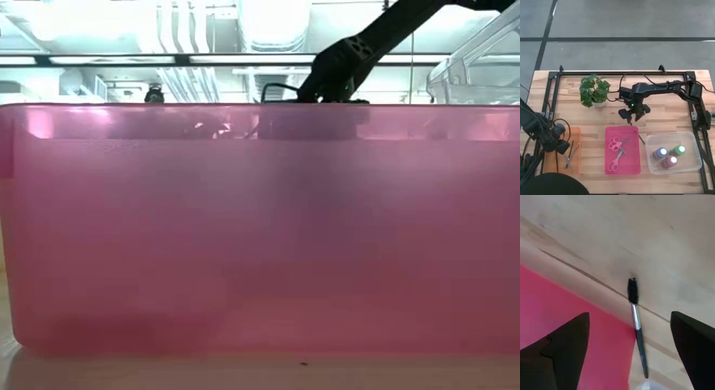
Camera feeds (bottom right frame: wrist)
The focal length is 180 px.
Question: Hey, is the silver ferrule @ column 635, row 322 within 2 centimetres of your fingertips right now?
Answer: No

